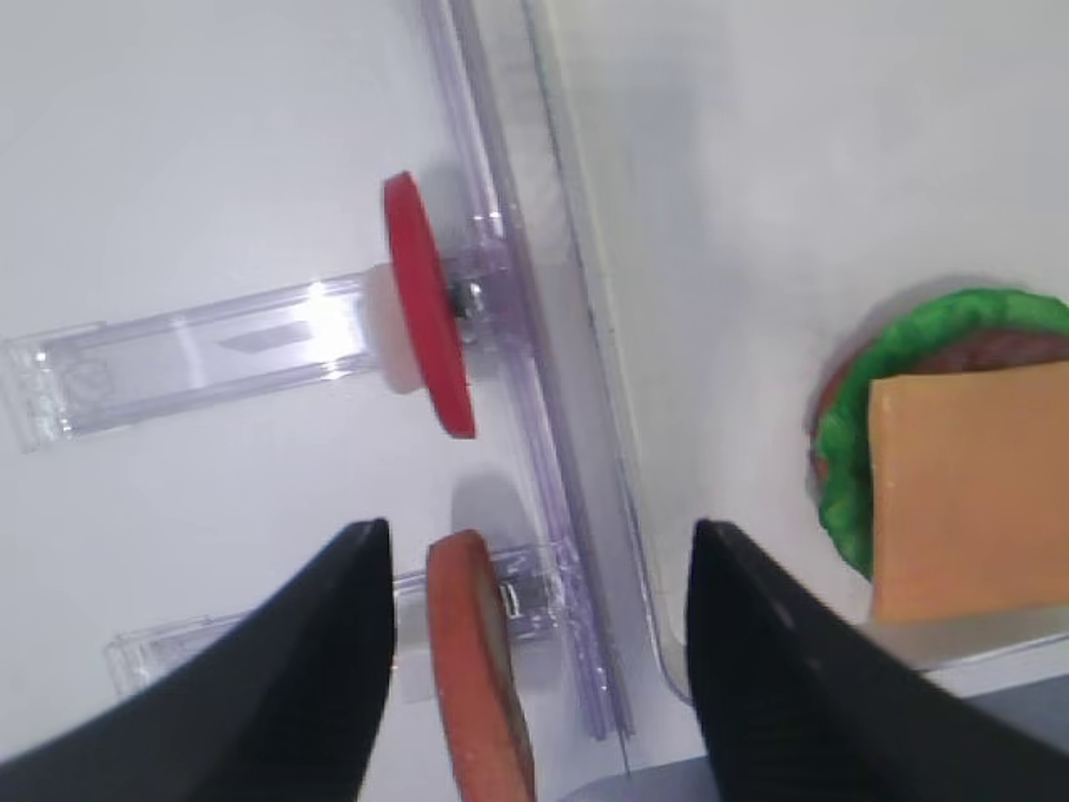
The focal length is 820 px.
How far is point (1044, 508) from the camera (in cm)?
26.4
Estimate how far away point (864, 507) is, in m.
0.30
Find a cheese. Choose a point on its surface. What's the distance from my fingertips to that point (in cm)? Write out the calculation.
Where the fingertips would meet: at (543, 553), depth: about 12.1 cm
Cheese: at (971, 446), depth: about 26.0 cm
Forward = object depth - fingertip depth = 26.0 - 12.1 = 13.9 cm
Right of the fingertips: about 13.6 cm
Down from the fingertips: about -0.2 cm
Total distance = sqrt(forward^2 + right^2 + down^2) = sqrt(13.9^2 + 13.6^2 + (-0.2)^2) = 19.4 cm
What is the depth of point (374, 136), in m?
0.28
